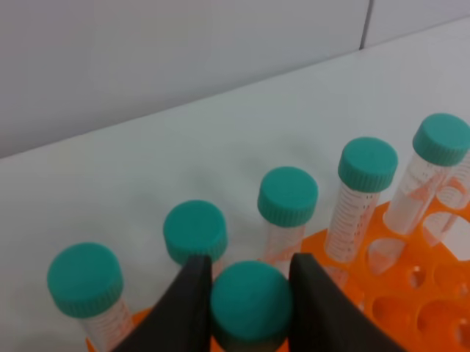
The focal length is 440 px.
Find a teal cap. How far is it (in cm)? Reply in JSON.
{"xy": [85, 282], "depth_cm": 13.3}
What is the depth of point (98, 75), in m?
0.338
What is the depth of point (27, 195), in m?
0.301
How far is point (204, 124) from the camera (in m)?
0.362
